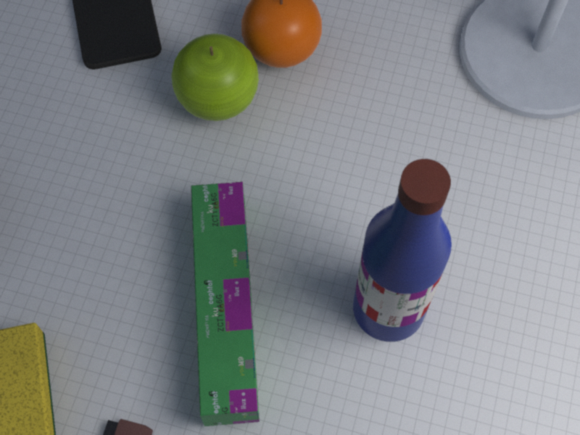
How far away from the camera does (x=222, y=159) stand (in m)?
0.81

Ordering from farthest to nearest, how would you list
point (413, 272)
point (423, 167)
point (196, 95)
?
1. point (196, 95)
2. point (413, 272)
3. point (423, 167)

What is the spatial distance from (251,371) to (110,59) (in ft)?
1.10

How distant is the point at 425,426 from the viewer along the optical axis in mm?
714

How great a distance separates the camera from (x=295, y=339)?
0.74 m

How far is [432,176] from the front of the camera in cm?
54.7

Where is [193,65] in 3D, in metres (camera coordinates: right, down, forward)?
(-0.082, -0.129, 0.775)

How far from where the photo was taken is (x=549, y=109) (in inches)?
32.20

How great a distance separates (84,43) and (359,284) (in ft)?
1.20

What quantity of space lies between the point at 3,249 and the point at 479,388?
0.41 m

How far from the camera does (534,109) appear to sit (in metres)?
0.82

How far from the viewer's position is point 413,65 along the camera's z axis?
2.803ft

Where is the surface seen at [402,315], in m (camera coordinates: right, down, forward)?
(0.084, 0.073, 0.680)

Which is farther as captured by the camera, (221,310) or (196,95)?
(196,95)

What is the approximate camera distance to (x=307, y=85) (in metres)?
0.85

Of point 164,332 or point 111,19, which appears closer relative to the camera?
point 164,332

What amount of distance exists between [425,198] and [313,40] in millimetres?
317
